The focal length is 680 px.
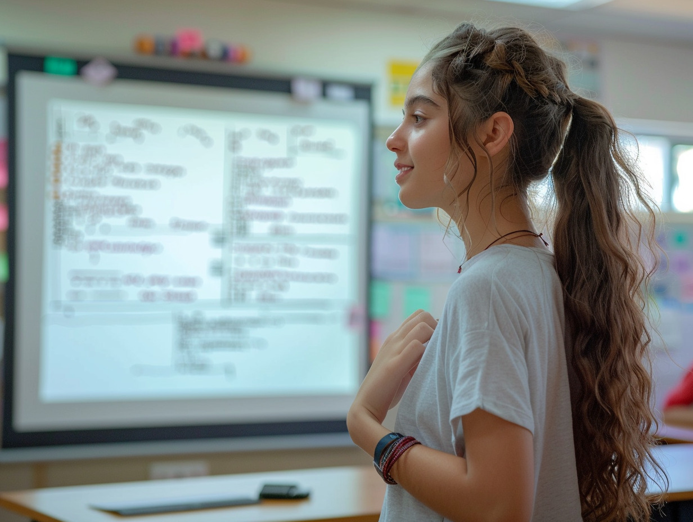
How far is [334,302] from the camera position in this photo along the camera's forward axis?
3314 mm

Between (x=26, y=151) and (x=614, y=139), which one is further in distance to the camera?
(x=26, y=151)

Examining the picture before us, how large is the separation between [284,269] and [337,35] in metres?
1.18

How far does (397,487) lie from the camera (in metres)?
0.99

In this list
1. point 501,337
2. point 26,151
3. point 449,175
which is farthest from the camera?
point 26,151

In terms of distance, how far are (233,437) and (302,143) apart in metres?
1.42

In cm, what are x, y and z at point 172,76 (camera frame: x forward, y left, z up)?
(307, 78, 84)

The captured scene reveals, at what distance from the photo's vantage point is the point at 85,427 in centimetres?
293

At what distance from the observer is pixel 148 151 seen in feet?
9.97

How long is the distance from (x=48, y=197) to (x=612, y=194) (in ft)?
8.09

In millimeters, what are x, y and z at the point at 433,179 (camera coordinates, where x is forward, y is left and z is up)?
(1051, -134, 126)

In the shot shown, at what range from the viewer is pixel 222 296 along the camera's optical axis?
3131mm

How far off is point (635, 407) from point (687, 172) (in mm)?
3529

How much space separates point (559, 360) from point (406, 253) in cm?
255

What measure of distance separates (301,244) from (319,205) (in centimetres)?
21

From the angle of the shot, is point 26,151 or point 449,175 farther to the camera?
point 26,151

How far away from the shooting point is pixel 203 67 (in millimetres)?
3123

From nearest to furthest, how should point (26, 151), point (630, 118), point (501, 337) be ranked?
point (501, 337) < point (26, 151) < point (630, 118)

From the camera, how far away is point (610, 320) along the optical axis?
1.02 m

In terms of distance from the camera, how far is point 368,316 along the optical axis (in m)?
3.34

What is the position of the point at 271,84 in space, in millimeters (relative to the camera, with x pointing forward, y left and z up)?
(3225, 354, 837)

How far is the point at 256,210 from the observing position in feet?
10.5

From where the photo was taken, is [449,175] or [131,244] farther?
[131,244]
